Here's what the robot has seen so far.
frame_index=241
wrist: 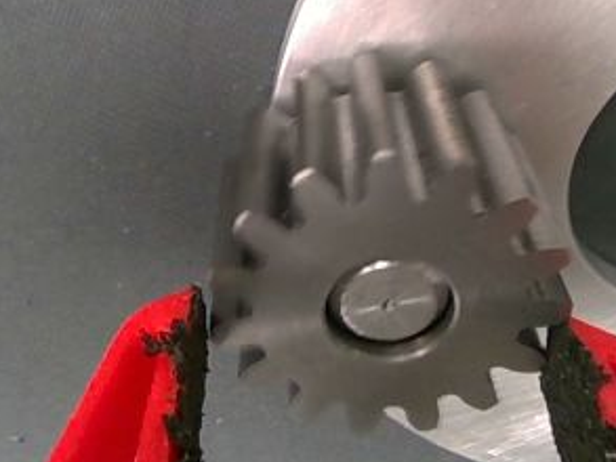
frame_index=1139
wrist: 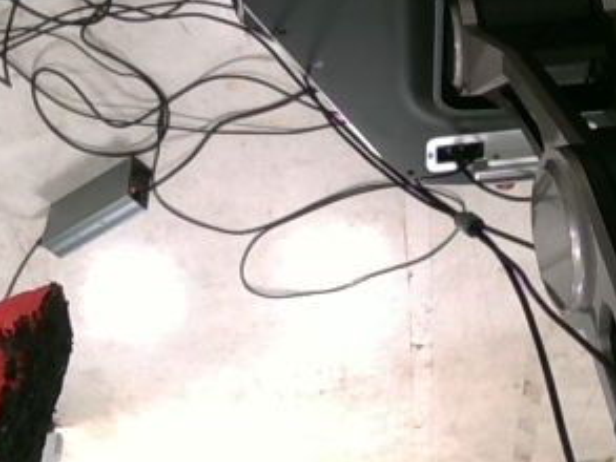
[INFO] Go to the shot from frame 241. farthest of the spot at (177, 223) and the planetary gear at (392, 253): the spot at (177, 223)
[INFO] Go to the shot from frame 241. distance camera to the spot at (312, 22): 10 cm
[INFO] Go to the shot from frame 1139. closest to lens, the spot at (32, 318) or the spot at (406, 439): the spot at (32, 318)
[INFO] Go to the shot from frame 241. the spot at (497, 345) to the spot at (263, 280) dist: 3 cm
